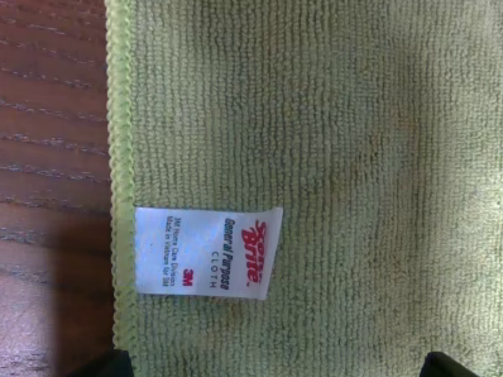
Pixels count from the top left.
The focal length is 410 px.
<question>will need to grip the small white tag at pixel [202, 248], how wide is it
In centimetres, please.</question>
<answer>Roughly 2.0 centimetres.</answer>
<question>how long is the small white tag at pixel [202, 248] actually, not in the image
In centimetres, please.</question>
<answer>Roughly 3.3 centimetres.</answer>
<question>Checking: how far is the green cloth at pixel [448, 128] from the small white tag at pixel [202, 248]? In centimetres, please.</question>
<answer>Roughly 7.6 centimetres.</answer>
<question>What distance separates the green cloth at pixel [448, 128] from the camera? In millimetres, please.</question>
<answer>Roughly 116 millimetres.</answer>
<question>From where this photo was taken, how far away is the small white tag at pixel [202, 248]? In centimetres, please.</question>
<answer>Roughly 9.9 centimetres.</answer>
